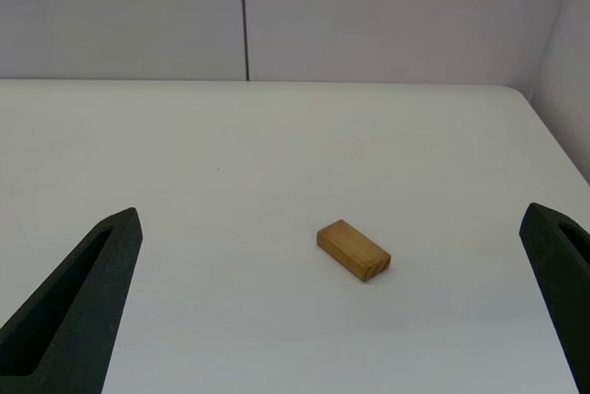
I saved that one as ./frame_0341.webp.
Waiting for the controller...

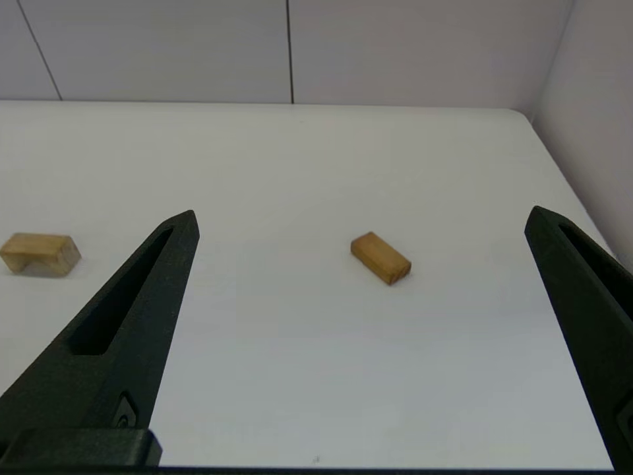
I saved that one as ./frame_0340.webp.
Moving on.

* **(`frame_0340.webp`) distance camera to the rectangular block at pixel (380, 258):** 0.409 m
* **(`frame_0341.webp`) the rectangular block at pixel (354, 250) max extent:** 0.062 m
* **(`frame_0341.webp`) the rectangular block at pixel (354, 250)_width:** 0.032 m
